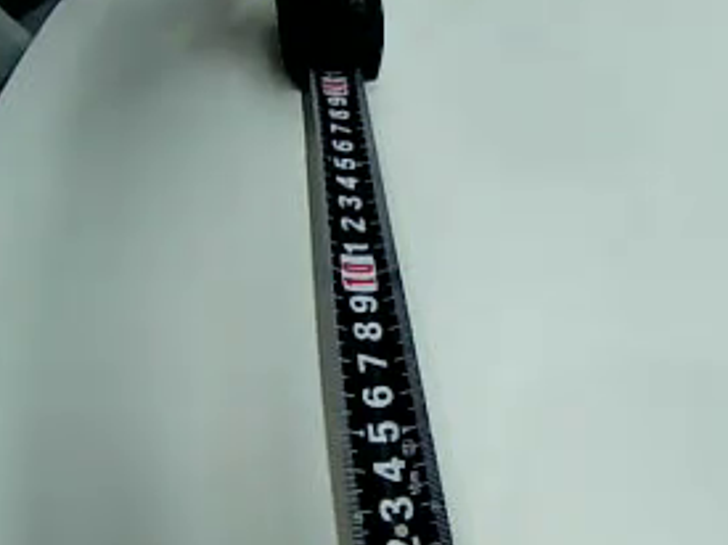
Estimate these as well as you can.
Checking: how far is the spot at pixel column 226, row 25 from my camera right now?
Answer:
11.3 inches
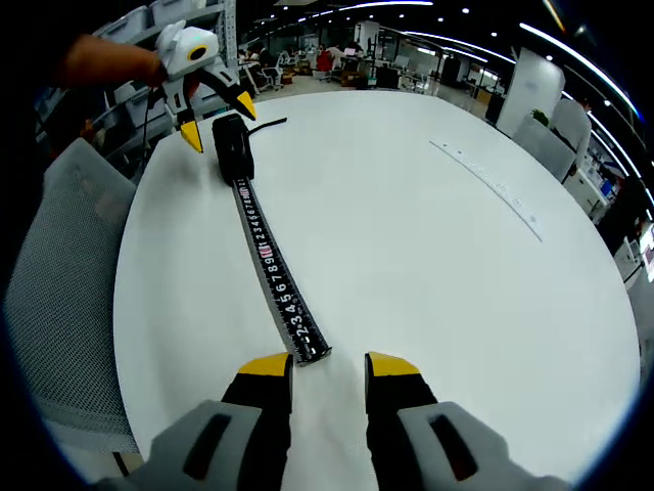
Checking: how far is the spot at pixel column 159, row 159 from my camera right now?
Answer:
13.3 inches
